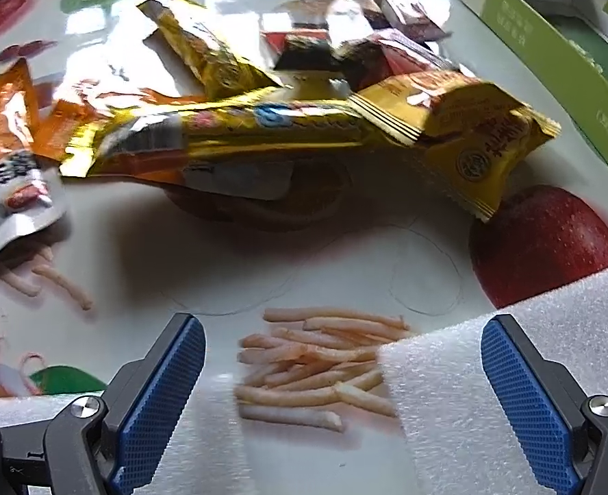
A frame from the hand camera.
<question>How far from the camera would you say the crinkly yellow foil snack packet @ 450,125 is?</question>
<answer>0.153 metres</answer>
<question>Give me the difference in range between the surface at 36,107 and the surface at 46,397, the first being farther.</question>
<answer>0.059 metres</answer>
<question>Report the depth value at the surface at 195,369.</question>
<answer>0.110 metres</answer>
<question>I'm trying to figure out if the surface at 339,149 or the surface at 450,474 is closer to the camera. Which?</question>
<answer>the surface at 450,474</answer>
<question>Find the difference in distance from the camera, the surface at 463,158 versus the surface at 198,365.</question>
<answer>0.048 metres</answer>
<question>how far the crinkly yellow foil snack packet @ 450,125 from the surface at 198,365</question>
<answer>0.125 metres</answer>
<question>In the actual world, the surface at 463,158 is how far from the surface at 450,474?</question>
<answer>0.119 metres</answer>
